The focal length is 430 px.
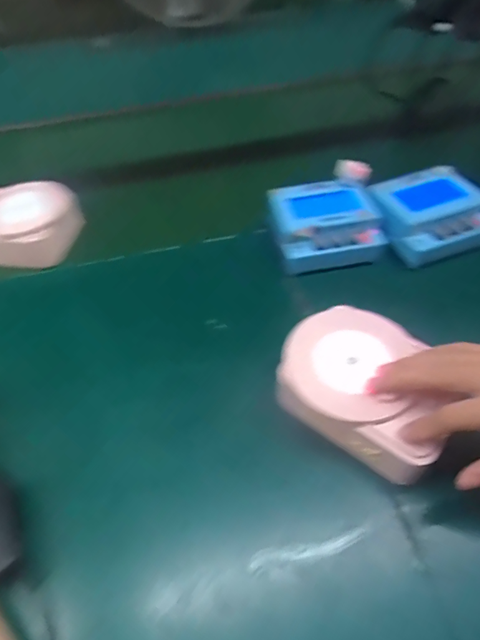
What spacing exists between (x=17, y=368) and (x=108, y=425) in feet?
0.473

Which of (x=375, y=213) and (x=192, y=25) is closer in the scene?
(x=375, y=213)

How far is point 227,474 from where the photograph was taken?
0.587m

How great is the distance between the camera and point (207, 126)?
144.4cm

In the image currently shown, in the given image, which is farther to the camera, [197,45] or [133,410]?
[197,45]

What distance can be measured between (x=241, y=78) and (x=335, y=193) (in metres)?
0.938

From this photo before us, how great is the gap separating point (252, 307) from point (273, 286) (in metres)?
0.039

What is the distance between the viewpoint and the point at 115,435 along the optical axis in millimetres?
590

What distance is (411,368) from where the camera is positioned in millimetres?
296

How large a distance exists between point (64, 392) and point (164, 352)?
156 mm

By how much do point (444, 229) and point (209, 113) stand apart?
114.9 centimetres

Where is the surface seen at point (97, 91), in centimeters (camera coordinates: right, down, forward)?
(-39.5, -63.4, 118.9)

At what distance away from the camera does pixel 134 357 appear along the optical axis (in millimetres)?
567

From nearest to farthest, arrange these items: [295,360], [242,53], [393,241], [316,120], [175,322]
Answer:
[295,360] → [393,241] → [175,322] → [316,120] → [242,53]

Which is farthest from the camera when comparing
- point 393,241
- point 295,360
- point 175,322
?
point 175,322

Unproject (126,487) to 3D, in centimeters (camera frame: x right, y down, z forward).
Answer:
(-15.8, 23.2, 59.4)

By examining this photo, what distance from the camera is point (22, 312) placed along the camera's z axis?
560 mm

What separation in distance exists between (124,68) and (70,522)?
114.1 centimetres

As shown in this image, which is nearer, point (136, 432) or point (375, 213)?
point (375, 213)

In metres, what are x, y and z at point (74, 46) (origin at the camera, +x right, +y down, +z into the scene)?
(-0.407, -0.673, 1.055)

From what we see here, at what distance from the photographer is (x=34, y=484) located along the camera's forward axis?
0.579 meters

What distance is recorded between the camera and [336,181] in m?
0.483

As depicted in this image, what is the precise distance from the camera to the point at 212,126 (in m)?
1.430
